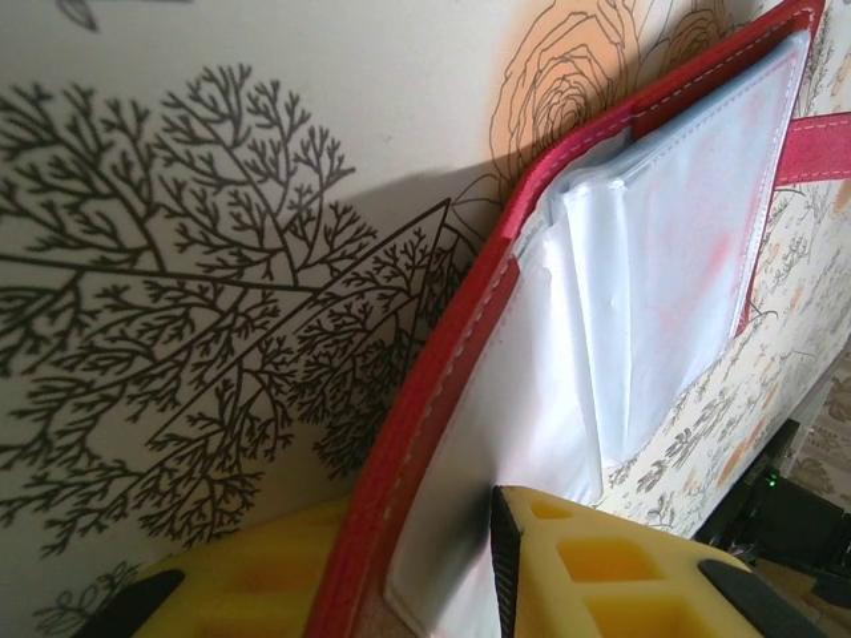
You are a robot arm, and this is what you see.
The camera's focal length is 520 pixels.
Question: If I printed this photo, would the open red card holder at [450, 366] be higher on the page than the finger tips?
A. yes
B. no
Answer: A

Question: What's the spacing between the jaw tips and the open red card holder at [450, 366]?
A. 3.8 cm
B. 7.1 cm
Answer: A

